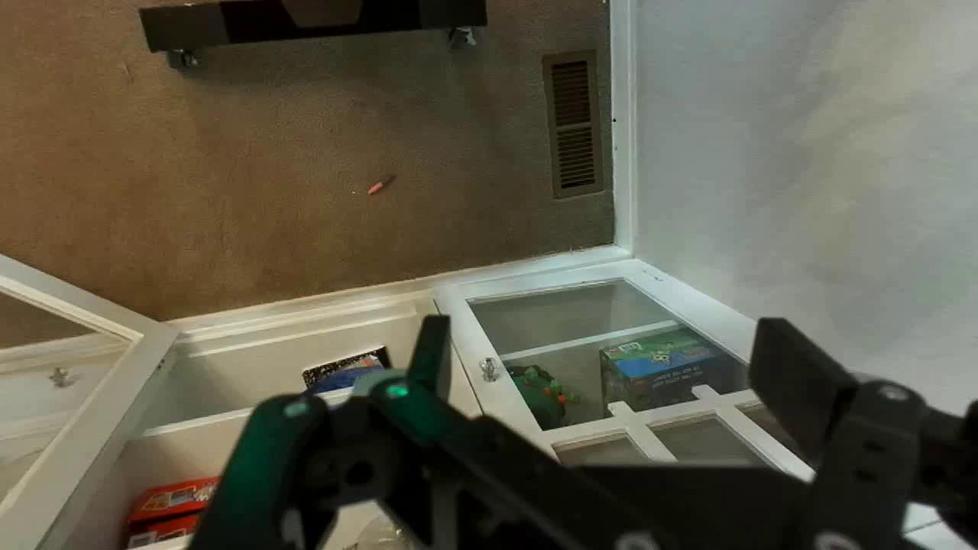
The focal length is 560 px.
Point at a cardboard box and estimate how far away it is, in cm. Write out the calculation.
Position in the image: (653, 367)
Opposite edges: (602, 382), (727, 355)
Size in the image = √((727 − 602)² + (382 − 355)²) = 128 px
Physical size ≈ 22.6 cm
Depth = focal length × physical size / size in the image = 560 × 22.6 / 128 = 98.9 cm
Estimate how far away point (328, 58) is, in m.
1.15
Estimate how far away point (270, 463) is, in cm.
9.3
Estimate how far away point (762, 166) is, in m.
0.95
